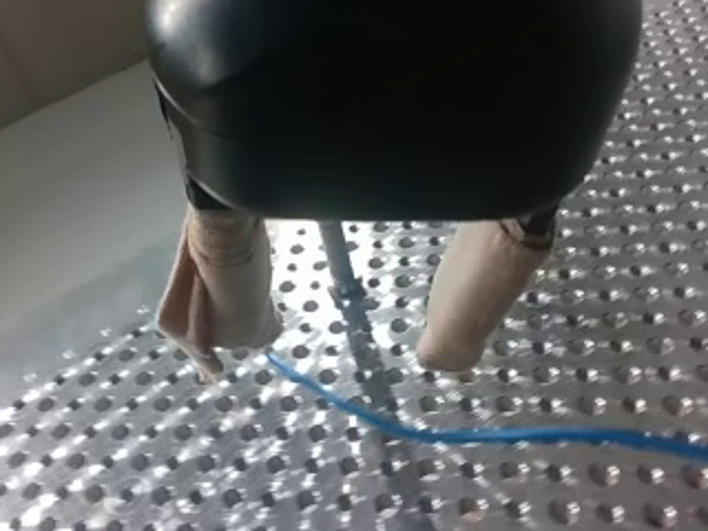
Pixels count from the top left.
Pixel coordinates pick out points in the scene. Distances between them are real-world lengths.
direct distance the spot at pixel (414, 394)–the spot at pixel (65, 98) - 247.6 centimetres
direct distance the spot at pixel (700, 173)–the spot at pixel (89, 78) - 247.7 centimetres
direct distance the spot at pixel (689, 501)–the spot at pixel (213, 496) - 16.0 centimetres
